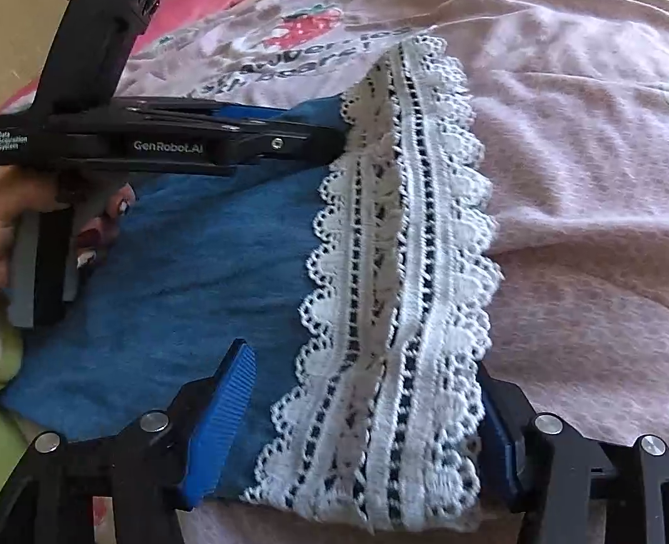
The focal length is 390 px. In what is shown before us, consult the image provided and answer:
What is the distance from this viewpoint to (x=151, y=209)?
0.203 meters

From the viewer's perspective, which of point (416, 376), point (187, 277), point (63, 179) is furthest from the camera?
point (187, 277)

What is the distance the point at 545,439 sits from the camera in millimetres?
68

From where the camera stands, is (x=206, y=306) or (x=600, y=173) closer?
(x=600, y=173)

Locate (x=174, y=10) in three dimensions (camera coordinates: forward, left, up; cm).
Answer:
(69.2, 38.0, 60.2)

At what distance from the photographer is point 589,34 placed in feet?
0.497

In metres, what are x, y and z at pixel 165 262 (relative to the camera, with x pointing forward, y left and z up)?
(0.177, 0.083, 0.004)

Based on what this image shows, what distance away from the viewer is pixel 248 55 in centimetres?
34.2

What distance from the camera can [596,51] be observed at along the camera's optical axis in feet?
0.465

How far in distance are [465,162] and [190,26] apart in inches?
27.79

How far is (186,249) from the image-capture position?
0.174 metres

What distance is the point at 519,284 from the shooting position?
0.111 metres

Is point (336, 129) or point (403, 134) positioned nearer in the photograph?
point (403, 134)

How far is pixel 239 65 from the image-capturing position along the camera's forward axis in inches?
12.89

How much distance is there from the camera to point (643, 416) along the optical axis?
72mm

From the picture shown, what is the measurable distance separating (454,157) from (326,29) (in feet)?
0.909

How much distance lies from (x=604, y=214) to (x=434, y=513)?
10.4cm

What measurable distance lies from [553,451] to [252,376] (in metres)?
0.088

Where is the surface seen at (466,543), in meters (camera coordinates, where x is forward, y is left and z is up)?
(0.080, -0.034, -0.073)

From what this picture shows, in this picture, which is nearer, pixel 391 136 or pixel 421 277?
pixel 421 277

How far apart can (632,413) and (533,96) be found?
0.442 feet

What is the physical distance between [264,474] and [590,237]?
0.124m

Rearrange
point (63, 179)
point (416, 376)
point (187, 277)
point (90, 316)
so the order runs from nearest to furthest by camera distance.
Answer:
point (416, 376) < point (63, 179) < point (187, 277) < point (90, 316)
